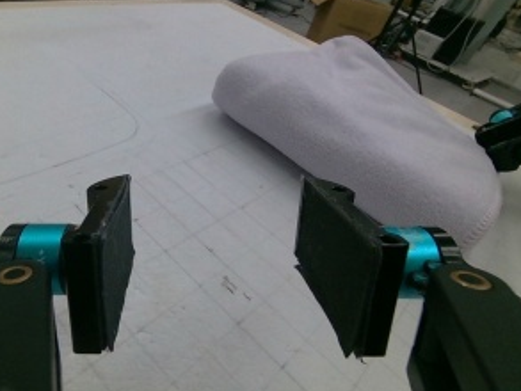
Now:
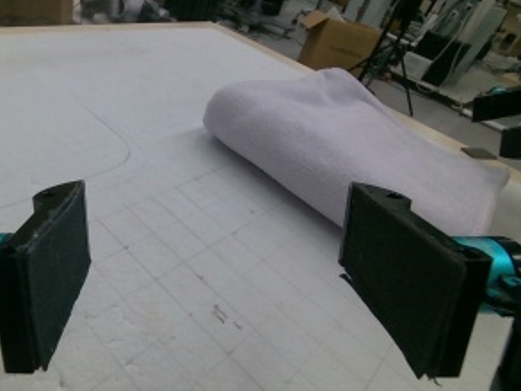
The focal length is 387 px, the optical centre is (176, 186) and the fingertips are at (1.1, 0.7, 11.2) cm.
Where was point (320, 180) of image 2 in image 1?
[332, 157]
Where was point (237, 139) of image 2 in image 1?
[246, 115]
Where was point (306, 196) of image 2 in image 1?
[317, 172]
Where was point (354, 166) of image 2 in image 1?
[369, 142]
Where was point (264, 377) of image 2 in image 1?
[273, 346]
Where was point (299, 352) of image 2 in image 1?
[308, 322]
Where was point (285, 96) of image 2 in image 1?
[296, 71]
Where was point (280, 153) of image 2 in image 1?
[290, 129]
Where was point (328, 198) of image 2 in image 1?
[340, 174]
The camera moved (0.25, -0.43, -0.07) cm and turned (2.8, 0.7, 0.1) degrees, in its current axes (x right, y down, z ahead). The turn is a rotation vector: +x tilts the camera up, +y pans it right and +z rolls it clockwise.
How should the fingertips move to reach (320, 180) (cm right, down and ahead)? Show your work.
In image 1: (332, 157)
Lens distortion: small
Corrected for the turn = (332, 157) rotated by (-2.8, -0.7, -0.1) degrees = (326, 176)
Disparity in x = 326 - 320 = 6 px, too small to triangulate
Depth ≈ 23.6 cm
Right of the camera = (x - centre x) · depth / focal length = (320 - 176) · 23.6 / 387 = 8.8 cm
Down from the camera = (y - centre y) · depth / focal length = (180 - 186) · 23.6 / 387 = -0.4 cm
Offset = (right, down, depth) - fingertips = (8.8, -0.4, 23.6) - (1.1, 0.7, 11.2) = (7.7, -1.1, 12.4) cm
Between the fingers? no
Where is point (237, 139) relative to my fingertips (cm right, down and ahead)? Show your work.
In image 1: (246, 115)
Lens distortion: small
Corrected for the turn = (246, 115) rotated by (-2.8, -0.7, -0.1) degrees = (241, 134)
Disparity in y = 134 - 139 = -5 px, too small to triangulate
Depth ≈ 27.1 cm
Right of the camera = (x - centre x) · depth / focal length = (237 - 176) · 27.1 / 387 = 4.3 cm
Down from the camera = (y - centre y) · depth / focal length = (139 - 186) · 27.1 / 387 = -3.3 cm
Offset = (right, down, depth) - fingertips = (4.3, -3.3, 27.1) - (1.1, 0.7, 11.2) = (3.2, -4.0, 15.9) cm
Between the fingers? no
